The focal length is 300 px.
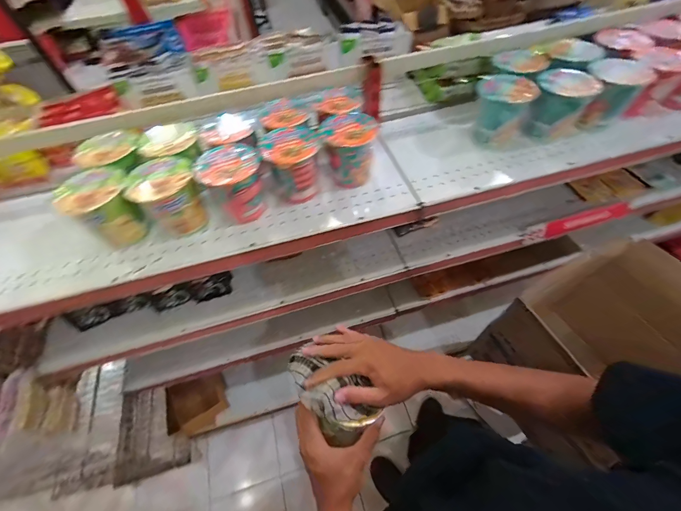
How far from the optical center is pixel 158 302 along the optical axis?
0.735m

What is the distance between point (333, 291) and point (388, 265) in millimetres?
158

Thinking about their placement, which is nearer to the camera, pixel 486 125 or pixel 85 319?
pixel 486 125

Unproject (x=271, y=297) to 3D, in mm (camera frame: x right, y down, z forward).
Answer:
(-184, 111, 793)

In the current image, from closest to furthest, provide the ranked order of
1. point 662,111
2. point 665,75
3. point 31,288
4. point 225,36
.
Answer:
1. point 31,288
2. point 665,75
3. point 662,111
4. point 225,36

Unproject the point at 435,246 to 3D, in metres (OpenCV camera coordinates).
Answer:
(0.259, -0.023, 0.815)

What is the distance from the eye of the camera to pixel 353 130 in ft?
1.730

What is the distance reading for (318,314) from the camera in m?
1.035

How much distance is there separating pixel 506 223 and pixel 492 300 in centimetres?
57.9

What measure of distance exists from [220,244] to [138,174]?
0.567 feet

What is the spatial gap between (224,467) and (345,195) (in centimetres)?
127.7

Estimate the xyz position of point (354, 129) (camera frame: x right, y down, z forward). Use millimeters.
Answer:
(25, -224, 528)

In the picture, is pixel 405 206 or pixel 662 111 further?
pixel 662 111

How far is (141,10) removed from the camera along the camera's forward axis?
1.282 metres

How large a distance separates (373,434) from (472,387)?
0.479 ft

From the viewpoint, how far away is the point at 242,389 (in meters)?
1.230

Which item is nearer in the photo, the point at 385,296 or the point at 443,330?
the point at 385,296

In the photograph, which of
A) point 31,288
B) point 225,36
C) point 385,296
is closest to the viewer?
point 31,288

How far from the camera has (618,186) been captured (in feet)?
2.845

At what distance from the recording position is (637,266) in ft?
2.345

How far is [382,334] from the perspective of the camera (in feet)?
4.373

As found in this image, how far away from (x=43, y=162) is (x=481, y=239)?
107.2 centimetres

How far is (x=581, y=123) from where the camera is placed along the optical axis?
0.627 m
